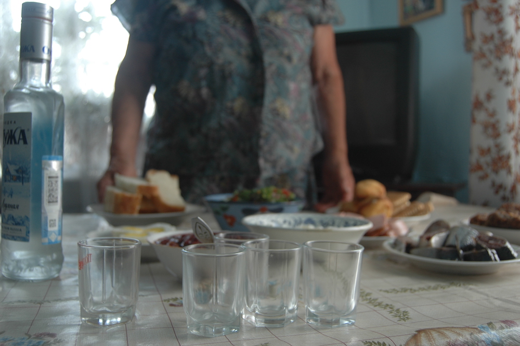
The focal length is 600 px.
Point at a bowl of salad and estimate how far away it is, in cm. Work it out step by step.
Location: (250, 205)
Opposite edges: (208, 207), (303, 201)
Apparent size = sqrt((303 - 208)^2 + (207 - 201)^2) = 95 px
Actual size ≈ 14.4 cm
Distance = focal length * actual size / apparent size = 600 * 14.4 / 95 = 90.9 cm
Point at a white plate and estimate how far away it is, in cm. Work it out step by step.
Location: (146, 217)
Opposite edges: (87, 210), (205, 210)
Apparent size = 205 - 87 = 118 px
Actual size ≈ 19.0 cm
Distance = focal length * actual size / apparent size = 600 * 19.0 / 118 = 96.6 cm
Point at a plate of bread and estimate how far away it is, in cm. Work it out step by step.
Location: (145, 200)
Opposite edges: (87, 207), (203, 206)
Apparent size = sqrt((203 - 87)^2 + (207 - 206)^2) = 116 px
Actual size ≈ 19.8 cm
Distance = focal length * actual size / apparent size = 600 * 19.8 / 116 = 102.4 cm
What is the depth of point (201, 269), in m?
0.569
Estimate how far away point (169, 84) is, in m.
1.281
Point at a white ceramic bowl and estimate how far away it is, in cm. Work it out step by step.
Location: (308, 226)
Opposite edges: (242, 222), (369, 228)
Apparent size = sqrt((369 - 242)^2 + (228 - 222)^2) = 127 px
Actual size ≈ 16.5 cm
Distance = focal length * actual size / apparent size = 600 * 16.5 / 127 = 78.0 cm
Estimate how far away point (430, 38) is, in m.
2.183
